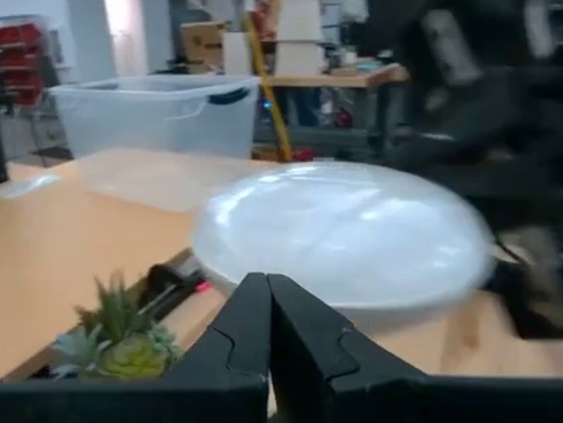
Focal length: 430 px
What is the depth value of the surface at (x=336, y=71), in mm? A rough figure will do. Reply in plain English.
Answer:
The range from the camera to the surface at (x=336, y=71) is 2334 millimetres.
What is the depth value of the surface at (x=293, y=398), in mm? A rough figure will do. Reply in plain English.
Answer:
The range from the camera to the surface at (x=293, y=398) is 80 millimetres.
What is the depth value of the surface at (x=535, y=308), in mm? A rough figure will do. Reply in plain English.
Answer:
The range from the camera to the surface at (x=535, y=308) is 230 millimetres.
